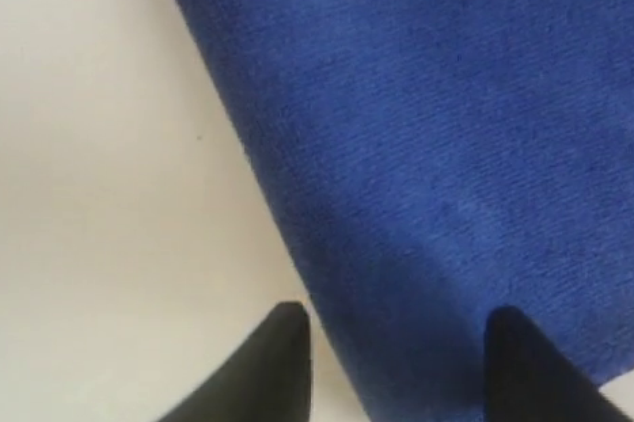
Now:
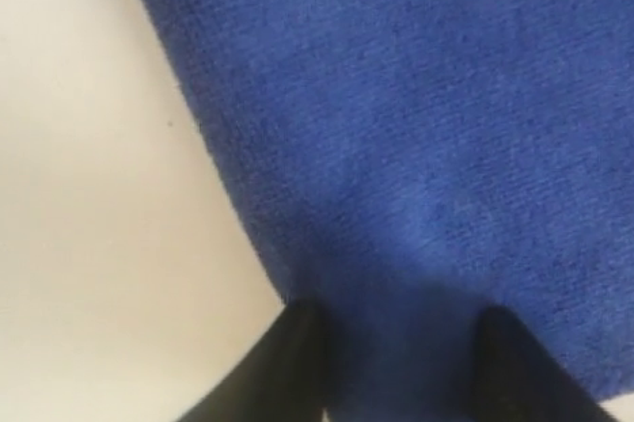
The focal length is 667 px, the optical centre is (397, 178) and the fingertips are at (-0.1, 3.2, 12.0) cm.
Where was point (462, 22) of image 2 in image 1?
[456, 43]
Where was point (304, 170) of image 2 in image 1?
[328, 168]
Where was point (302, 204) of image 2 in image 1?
[325, 198]
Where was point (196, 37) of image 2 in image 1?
[233, 53]
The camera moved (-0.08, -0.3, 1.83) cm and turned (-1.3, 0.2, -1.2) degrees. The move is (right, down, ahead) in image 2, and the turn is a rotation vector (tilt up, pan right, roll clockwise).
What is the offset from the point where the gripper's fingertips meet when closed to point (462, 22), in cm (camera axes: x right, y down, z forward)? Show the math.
Match in image 1: (456, 43)
Lens distortion: small
Corrected for the turn = (456, 43) rotated by (1.3, -0.2, 1.2) degrees = (457, 28)
Parallax in y = 28 - 22 = 6 px, too small to triangulate
Depth by eye ≈ 11.2 cm
Right of the camera = (x - centre x) × depth / focal length = (462 - 397) × 11.2 / 667 = 1.1 cm
Down from the camera = (y - centre y) × depth / focal length = (22 - 178) × 11.2 / 667 = -2.6 cm
From the fingertips = (right, down, depth) - fingertips = (1.1, -2.6, 11.2) - (-0.1, 3.2, 12.0) = (1.2, -5.8, -0.8) cm
Would closing now pinch that exact spot? no
